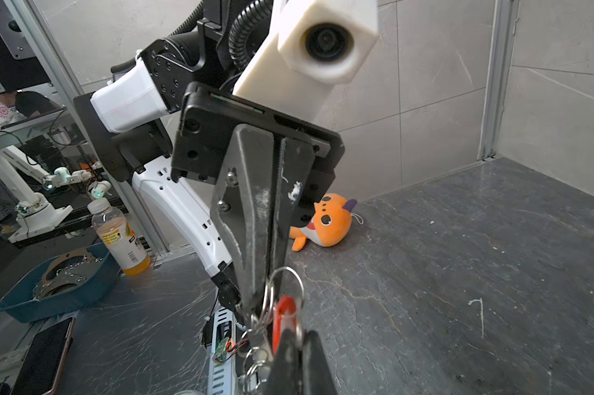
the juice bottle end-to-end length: 202 millimetres
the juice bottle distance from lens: 651 millimetres
